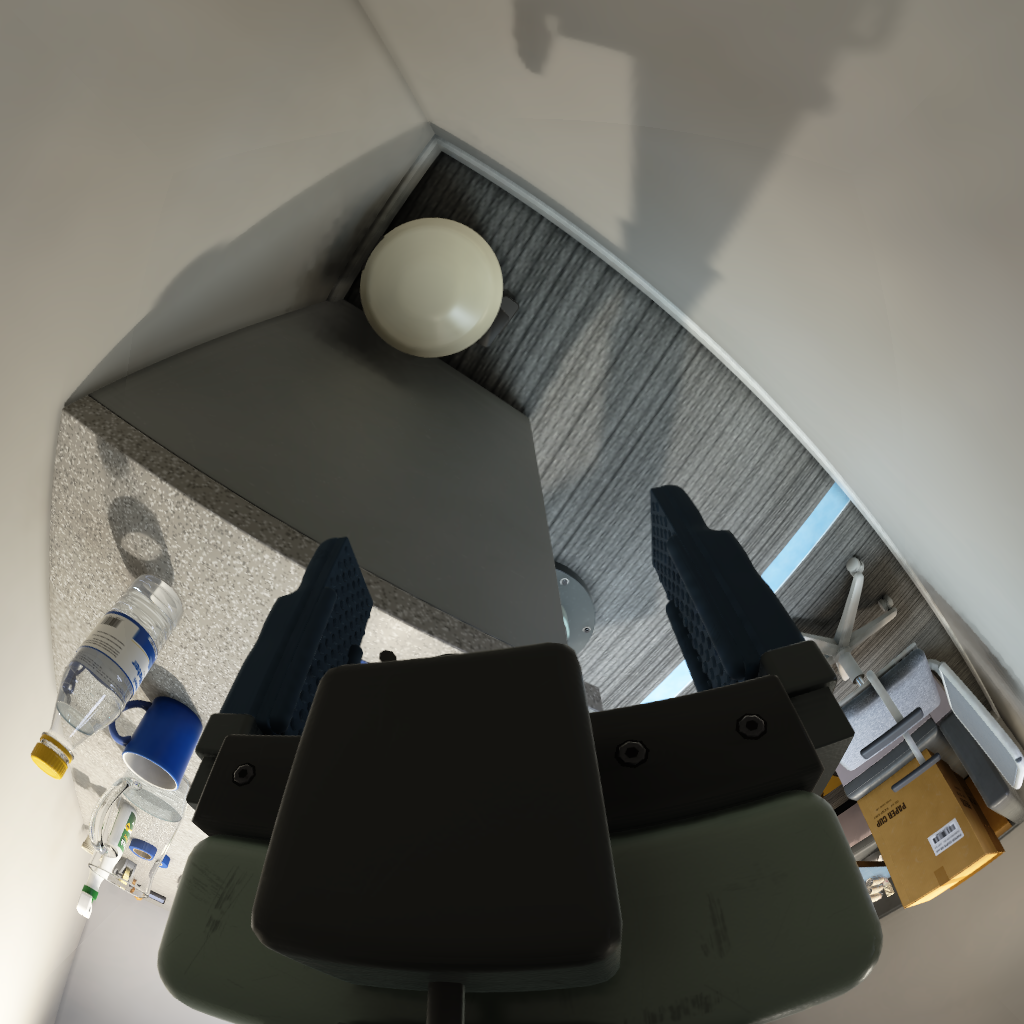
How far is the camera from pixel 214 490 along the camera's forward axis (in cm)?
39.0

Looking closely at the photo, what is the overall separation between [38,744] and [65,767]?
27 millimetres

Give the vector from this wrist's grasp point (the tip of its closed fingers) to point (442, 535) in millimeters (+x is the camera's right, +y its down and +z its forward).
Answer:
(-78, 15, 421)

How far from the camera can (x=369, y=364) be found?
868 mm

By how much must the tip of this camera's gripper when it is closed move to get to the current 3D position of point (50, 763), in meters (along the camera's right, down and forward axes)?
(-0.335, 0.172, 0.064)

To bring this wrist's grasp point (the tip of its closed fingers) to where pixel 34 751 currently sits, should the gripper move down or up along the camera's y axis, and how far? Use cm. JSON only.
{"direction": "down", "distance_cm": 16.5}

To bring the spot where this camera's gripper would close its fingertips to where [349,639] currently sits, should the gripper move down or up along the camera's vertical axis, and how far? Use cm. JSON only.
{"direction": "down", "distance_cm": 2.6}

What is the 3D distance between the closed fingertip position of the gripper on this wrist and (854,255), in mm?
313

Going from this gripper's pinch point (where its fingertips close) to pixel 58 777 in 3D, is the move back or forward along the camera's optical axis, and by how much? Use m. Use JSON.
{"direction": "forward", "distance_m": 0.069}

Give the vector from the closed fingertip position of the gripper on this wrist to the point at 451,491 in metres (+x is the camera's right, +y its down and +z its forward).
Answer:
(-0.080, -0.040, 0.523)

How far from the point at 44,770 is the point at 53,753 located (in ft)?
0.087

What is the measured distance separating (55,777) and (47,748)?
2.7 cm

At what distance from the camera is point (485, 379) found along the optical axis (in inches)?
48.45

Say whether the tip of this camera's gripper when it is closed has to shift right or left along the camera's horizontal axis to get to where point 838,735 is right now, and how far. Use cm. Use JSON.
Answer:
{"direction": "right", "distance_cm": 5.7}

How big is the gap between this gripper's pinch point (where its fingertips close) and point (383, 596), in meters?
0.306

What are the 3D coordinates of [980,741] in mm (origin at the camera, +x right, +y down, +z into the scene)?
(1539, 754, 1004)

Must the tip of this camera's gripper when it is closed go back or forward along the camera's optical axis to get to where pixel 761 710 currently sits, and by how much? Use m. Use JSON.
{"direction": "back", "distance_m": 0.095}

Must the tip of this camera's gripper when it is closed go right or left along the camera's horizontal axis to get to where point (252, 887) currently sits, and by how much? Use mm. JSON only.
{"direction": "left", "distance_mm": 32}

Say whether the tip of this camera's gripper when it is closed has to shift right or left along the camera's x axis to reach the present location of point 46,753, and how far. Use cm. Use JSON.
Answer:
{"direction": "left", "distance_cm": 33.9}

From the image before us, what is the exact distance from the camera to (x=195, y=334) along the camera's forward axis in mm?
522
